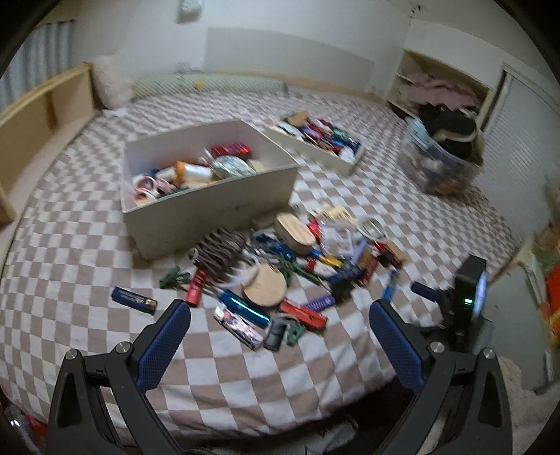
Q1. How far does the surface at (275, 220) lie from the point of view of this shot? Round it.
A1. 16 inches

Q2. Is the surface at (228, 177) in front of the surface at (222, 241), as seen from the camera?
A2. no

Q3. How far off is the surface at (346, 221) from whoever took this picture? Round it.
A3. 16 inches

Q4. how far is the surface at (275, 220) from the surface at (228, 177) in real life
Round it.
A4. 5 inches

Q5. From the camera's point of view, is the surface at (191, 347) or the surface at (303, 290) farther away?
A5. the surface at (303, 290)

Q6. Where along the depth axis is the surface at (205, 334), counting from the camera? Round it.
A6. 10 inches

